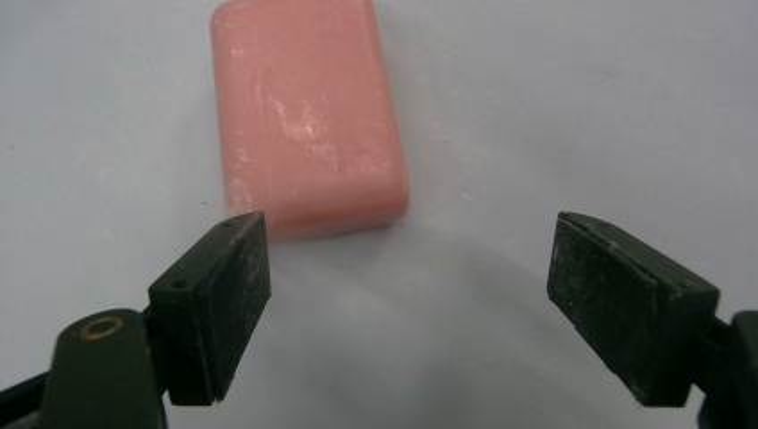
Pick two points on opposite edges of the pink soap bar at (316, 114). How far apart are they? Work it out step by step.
Physical size ≈ 5.0 cm
Endpoints: (220, 124), (391, 108)
Size in pixels = √((391 − 220)² + (124 − 108)²) = 172 px
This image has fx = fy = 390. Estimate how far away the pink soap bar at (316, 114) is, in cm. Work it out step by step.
Distance from the camera = focal length × physical size / size in pixels = 390 × 5.0 / 172 = 11.3 cm
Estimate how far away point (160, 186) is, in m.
0.14
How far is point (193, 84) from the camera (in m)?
0.15
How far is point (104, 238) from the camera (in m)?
0.14
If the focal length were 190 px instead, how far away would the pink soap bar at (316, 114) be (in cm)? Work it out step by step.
Distance from the camera = focal length × physical size / size in pixels = 190 × 5.0 / 172 = 5.5 cm
